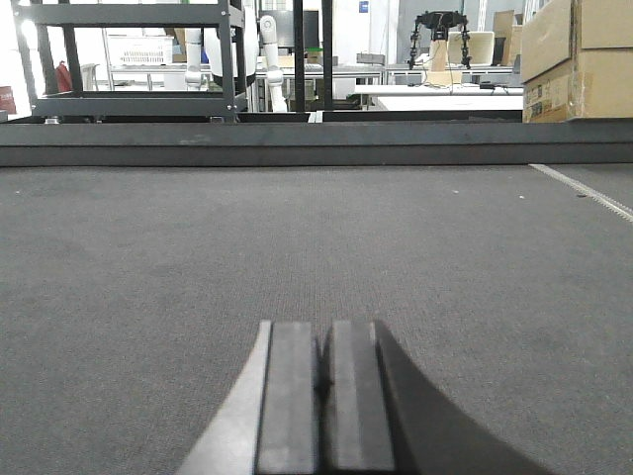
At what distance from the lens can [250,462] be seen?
0.240ft

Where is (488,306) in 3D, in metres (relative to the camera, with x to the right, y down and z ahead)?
(0.149, 0.077, 0.426)

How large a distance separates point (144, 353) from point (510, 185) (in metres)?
0.620

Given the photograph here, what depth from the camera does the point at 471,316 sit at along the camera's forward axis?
411 millimetres

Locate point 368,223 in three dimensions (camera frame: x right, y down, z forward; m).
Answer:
(0.067, 0.006, 0.630)

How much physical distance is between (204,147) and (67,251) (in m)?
0.408

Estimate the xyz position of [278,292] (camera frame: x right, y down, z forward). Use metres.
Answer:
(-0.036, 0.069, 0.456)

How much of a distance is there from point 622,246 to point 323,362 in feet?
1.844

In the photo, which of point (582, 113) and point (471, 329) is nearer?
point (471, 329)

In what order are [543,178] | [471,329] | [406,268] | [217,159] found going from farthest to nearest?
[217,159], [543,178], [406,268], [471,329]

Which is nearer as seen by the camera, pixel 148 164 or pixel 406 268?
pixel 406 268

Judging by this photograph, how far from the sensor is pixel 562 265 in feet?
1.642

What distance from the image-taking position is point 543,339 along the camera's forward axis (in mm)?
376

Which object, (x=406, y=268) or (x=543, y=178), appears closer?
(x=406, y=268)

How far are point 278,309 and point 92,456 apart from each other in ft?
0.612

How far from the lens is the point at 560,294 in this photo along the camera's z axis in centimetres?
44.5

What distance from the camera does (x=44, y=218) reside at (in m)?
0.661

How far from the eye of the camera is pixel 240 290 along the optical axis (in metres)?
0.461

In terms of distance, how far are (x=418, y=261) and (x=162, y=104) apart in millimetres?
1282

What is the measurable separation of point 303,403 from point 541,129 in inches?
36.48

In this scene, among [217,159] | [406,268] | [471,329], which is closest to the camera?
[471,329]

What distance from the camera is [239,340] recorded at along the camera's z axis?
1.251 feet

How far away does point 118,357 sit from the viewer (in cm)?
36.2
